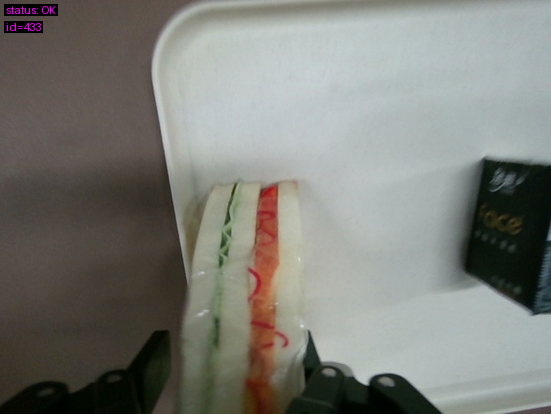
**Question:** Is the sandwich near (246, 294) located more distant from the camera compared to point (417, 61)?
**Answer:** No.

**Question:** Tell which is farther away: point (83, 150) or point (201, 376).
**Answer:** Point (83, 150).

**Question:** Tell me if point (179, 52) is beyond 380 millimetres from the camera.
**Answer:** No.

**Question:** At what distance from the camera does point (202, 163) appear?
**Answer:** 186 millimetres.

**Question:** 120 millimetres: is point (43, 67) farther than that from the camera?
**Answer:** Yes.

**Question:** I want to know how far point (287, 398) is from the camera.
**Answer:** 113 millimetres.

